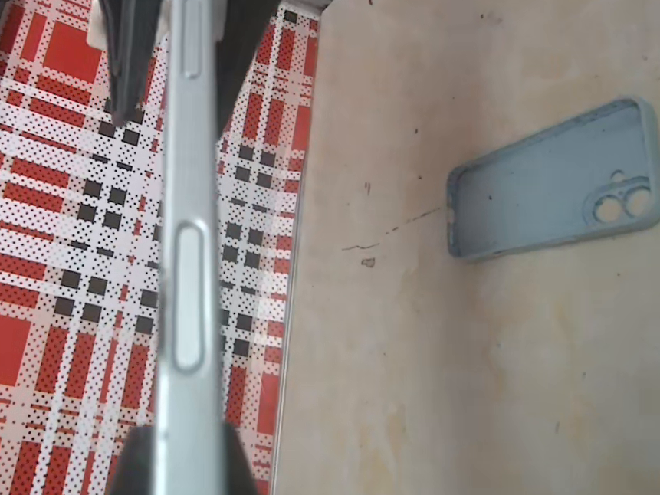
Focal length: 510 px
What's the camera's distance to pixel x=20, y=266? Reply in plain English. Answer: Close to 545 millimetres.
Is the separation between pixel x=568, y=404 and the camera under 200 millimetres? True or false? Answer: False
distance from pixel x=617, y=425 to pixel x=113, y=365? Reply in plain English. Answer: 477 millimetres or so.
